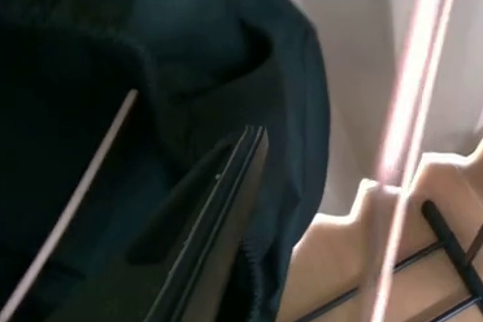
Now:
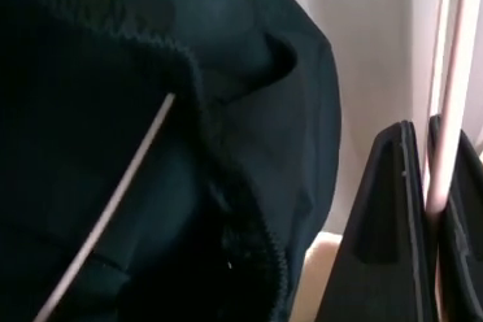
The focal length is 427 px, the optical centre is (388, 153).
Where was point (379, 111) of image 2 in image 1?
[370, 96]
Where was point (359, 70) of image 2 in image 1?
[346, 55]
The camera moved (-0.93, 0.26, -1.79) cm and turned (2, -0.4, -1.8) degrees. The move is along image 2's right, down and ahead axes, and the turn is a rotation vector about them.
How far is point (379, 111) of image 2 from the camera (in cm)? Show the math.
Match in image 1: (370, 96)
Lens distortion: small
With the camera's turn undone = (370, 96) rotated by (-2, 0.4, 1.8) degrees = (375, 111)
Shift in x = 375 - 379 = -4 px, too small to triangulate
Depth: about 82.6 cm
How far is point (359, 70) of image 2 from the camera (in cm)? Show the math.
Match in image 1: (346, 55)
Lens distortion: small
With the camera's turn undone = (346, 55) rotated by (-2, 0.4, 1.8) degrees = (352, 69)
Shift in x = 352 - 359 = -7 px, too small to triangulate
Depth: about 71.4 cm
